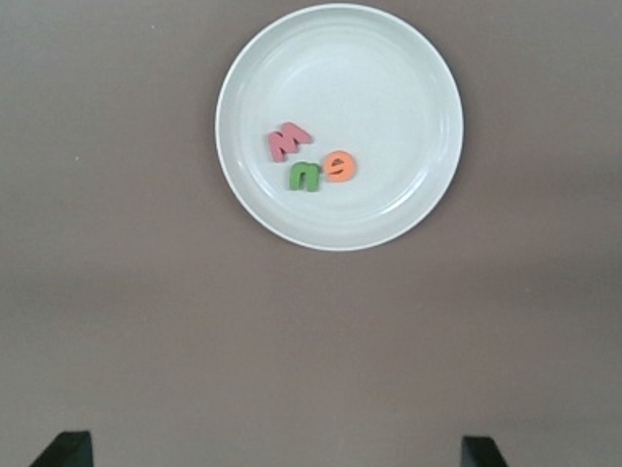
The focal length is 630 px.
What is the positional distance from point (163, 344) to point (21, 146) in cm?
22.1

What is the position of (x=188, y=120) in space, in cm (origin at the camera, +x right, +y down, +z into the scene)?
(-10.4, -9.6, 53.2)

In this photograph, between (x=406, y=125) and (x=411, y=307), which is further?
(x=411, y=307)

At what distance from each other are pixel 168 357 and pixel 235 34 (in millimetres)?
306

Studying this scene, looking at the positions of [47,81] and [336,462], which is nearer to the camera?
[47,81]

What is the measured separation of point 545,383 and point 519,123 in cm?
24.7

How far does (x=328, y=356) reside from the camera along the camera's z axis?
59.0 centimetres

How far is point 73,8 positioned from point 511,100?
1.202 feet

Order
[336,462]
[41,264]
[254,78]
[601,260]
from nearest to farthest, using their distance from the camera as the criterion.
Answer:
[254,78] → [601,260] → [41,264] → [336,462]

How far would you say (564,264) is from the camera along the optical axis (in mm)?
545

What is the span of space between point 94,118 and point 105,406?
28.5 cm

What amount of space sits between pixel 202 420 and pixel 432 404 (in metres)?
0.225

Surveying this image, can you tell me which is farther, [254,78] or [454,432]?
[454,432]

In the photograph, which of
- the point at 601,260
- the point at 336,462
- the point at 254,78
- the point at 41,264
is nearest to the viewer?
the point at 254,78

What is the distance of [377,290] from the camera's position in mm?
566

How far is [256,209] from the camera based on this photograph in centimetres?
53.0

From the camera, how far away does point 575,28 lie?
48.5cm

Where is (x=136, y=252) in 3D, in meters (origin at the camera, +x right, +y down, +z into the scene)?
(-0.159, 0.017, 0.573)

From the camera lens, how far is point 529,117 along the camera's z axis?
0.509 meters

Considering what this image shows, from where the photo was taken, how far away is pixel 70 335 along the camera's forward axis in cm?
60.4

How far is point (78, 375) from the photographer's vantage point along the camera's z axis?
61.8 centimetres

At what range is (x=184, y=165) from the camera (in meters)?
0.544

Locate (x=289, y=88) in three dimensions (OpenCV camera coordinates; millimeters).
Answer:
(-17, -119, 511)
